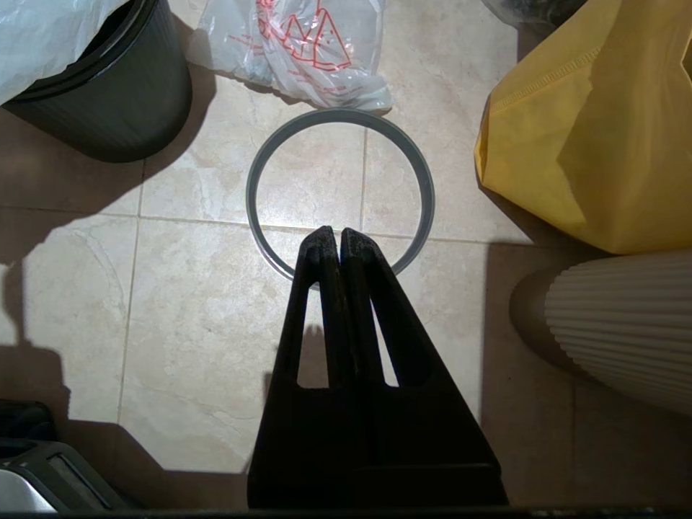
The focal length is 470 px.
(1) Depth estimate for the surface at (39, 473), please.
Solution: Approx. 0.353 m
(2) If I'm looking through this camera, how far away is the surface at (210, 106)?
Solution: Approx. 0.630 m
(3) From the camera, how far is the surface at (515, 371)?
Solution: Approx. 0.654 m
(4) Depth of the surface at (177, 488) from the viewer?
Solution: Approx. 0.587 m
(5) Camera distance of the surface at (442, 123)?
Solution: Approx. 0.660 m
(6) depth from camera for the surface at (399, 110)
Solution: Approx. 0.654 m
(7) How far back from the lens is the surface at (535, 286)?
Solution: Approx. 0.610 m
